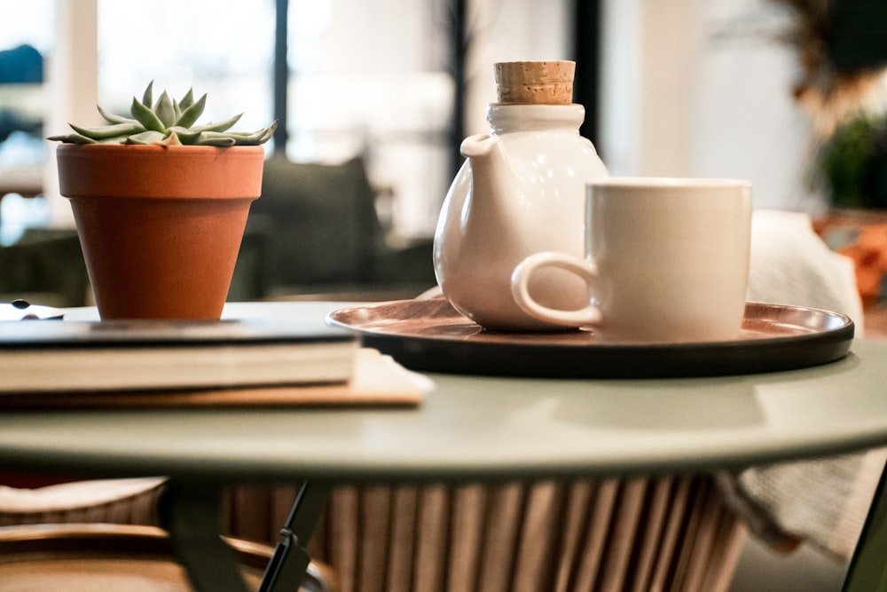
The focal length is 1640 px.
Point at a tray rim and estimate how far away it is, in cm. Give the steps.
Position in the image: (610, 351)
Edges: (326, 319), (848, 351)
Size in the image = sqrt((848 - 326)^2 + (351 - 319)^2) = 523 px
Physical size: about 24.9 cm
Distance from the camera = focal length * physical size / size in the image = 1640 * 24.9 / 523 = 78.1 cm
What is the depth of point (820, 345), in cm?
81.1
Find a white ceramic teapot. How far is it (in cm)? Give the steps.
Position in the image: (519, 201)
Edges: (490, 328), (548, 62)
Size in the image = sqrt((548 - 490)^2 + (328 - 62)^2) = 272 px
Physical size: about 14.7 cm
Distance from the camera = focal length * physical size / size in the image = 1640 * 14.7 / 272 = 88.6 cm
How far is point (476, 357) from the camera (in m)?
0.779
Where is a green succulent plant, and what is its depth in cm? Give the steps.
Position in the image: (164, 125)
Edges: (49, 138), (276, 127)
Size in the image = sqrt((276 - 49)^2 + (138 - 127)^2) = 227 px
Physical size: about 13.0 cm
Distance from the camera = focal length * physical size / size in the image = 1640 * 13.0 / 227 = 93.9 cm
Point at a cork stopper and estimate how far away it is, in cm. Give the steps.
Position in the image: (535, 82)
Edges: (496, 82), (572, 82)
Size in the image = 572 - 496 = 76 px
Physical size: about 4.2 cm
Distance from the camera = focal length * physical size / size in the image = 1640 * 4.2 / 76 = 90.6 cm
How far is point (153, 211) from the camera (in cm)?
90.3
